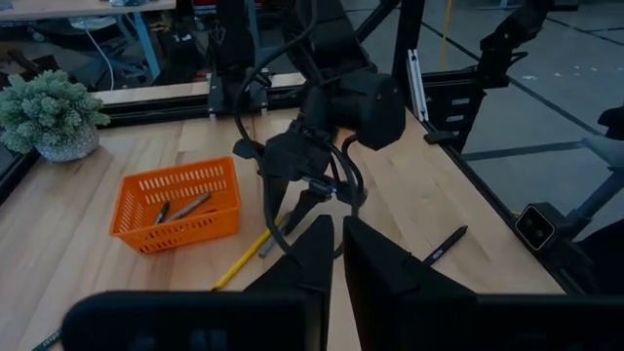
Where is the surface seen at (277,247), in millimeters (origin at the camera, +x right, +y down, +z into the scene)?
(-48, 91, 415)

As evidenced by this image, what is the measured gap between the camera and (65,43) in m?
2.684

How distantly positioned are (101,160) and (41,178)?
0.092m

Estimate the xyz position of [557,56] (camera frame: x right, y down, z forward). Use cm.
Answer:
(258.1, -129.5, 331.0)

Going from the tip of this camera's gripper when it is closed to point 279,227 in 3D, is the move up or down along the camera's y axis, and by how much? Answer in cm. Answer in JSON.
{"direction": "down", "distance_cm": 4.9}

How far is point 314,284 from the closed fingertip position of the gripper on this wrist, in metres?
0.049

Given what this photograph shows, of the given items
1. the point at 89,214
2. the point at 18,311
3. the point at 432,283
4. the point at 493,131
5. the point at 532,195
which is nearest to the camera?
the point at 432,283

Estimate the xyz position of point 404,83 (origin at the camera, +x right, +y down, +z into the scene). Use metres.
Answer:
(0.202, -0.212, 0.704)

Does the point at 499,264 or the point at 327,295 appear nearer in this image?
the point at 327,295

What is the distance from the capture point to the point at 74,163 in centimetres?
55.9

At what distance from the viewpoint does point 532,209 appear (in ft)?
1.291

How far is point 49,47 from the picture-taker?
299.8 cm

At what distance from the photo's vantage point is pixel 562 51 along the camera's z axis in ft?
11.177

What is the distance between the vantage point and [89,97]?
1.735 feet

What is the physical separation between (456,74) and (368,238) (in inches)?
32.46

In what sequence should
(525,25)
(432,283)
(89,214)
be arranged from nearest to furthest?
(432,283) < (89,214) < (525,25)

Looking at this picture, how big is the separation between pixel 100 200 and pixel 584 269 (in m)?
0.652

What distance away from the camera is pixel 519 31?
658 millimetres

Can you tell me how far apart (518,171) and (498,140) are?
32.7 centimetres

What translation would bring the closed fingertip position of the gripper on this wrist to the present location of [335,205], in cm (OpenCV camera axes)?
(2.3, 2.2, 36.5)

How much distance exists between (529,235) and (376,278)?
42.7 cm

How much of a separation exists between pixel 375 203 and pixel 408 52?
38.0cm

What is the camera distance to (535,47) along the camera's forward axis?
3.496 metres

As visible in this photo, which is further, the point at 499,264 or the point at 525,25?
the point at 525,25

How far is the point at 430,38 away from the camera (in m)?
3.572

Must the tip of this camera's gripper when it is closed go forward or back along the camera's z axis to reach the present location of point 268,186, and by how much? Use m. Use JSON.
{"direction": "forward", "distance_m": 0.291}

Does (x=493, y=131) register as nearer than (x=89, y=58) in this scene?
Yes
